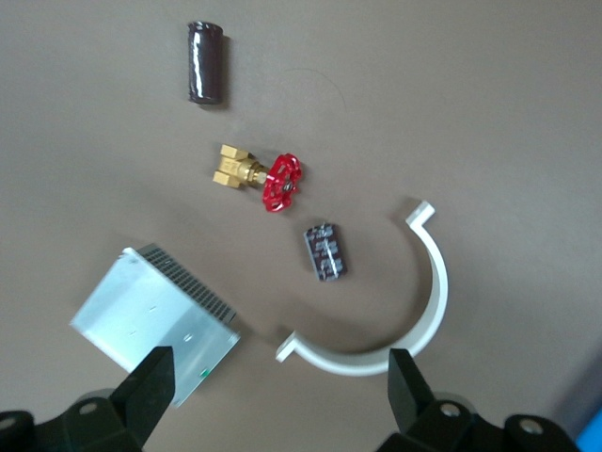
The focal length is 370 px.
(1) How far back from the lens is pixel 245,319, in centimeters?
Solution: 36.6 cm.
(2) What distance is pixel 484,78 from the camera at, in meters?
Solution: 0.311 m.
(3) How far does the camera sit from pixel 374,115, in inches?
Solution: 12.7 in.
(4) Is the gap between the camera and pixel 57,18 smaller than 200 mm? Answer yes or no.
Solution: No.
